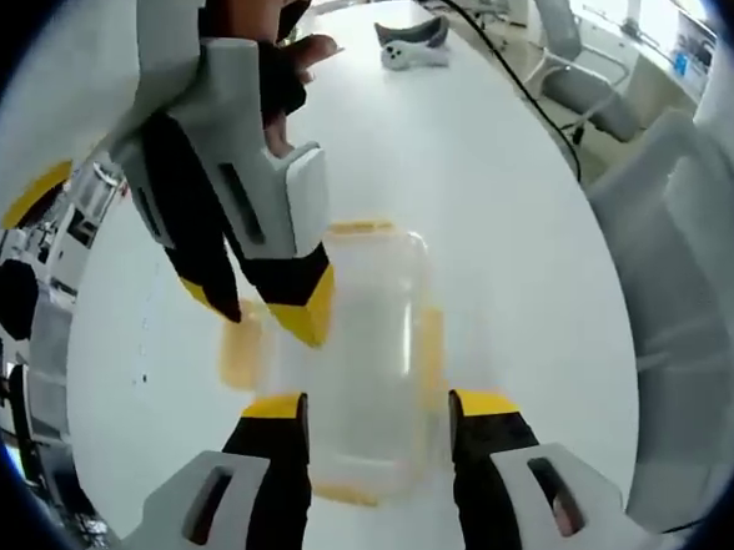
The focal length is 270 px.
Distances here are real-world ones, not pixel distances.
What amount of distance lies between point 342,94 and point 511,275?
1.365 ft

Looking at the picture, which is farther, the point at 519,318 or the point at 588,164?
the point at 588,164

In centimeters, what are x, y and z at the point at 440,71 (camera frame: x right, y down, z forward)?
(13.4, -38.8, 38.2)

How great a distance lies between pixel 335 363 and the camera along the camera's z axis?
0.218 metres

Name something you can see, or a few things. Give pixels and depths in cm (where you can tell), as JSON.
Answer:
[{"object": "clear plastic container", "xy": [371, 344]}, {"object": "white table", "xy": [498, 220], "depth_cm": 23.7}]

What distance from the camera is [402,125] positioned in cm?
32.4

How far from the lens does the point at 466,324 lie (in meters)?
0.207

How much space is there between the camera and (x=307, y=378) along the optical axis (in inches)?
8.54

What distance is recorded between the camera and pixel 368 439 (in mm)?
186

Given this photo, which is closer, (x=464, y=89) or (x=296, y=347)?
(x=296, y=347)

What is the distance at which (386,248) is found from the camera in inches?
9.89

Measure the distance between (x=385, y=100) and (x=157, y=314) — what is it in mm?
478

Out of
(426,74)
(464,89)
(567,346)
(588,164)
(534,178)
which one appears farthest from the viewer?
(588,164)

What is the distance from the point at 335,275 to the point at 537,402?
0.709 ft

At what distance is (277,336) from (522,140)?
37.5 cm

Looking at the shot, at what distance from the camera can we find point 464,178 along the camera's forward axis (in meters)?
0.266

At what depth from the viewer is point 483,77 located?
353 millimetres

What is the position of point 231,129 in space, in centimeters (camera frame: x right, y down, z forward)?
(-3.3, -3.4, 5.0)
